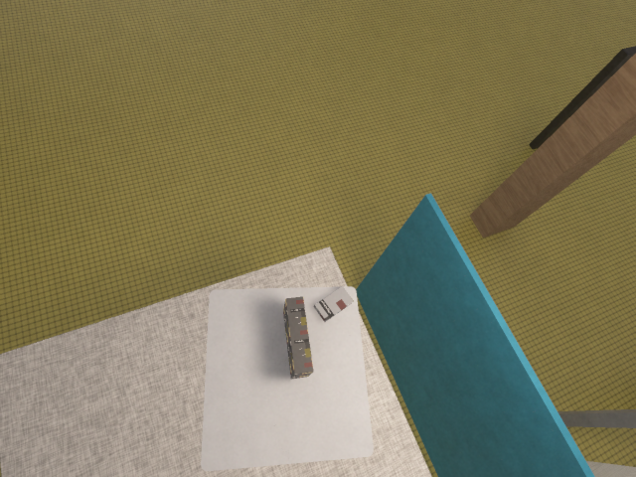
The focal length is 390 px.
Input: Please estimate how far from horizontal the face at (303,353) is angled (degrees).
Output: 0
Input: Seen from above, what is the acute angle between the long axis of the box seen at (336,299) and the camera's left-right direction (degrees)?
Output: 36
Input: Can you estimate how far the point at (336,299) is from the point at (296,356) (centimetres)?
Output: 24
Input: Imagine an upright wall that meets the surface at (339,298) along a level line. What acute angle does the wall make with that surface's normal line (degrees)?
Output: 0
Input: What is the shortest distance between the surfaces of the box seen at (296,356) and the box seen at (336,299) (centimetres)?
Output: 4
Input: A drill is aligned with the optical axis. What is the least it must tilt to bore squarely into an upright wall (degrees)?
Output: 64
